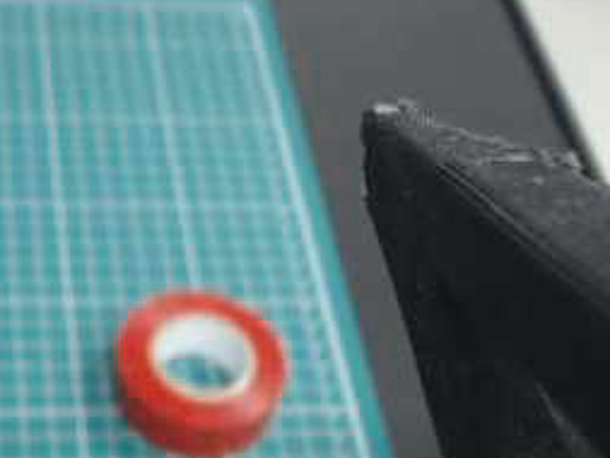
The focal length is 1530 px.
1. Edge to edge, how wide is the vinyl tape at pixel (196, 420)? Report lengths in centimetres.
6.0 cm.
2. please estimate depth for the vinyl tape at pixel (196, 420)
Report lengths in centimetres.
52.3 cm.
